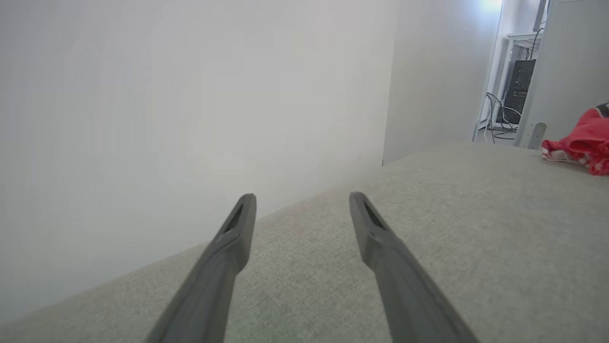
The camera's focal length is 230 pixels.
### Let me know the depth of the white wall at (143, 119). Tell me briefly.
Maybe 27.7 cm.

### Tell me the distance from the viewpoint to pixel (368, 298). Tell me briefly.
Close to 14.3 cm.

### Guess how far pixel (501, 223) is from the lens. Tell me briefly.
Approximately 19.9 cm.

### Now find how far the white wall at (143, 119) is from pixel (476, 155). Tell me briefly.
approx 48.2 cm

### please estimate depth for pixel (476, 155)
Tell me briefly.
Looks like 37.6 cm.

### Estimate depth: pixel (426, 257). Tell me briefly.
About 16.9 cm.

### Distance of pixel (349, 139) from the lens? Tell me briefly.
Estimated at 54.2 cm.

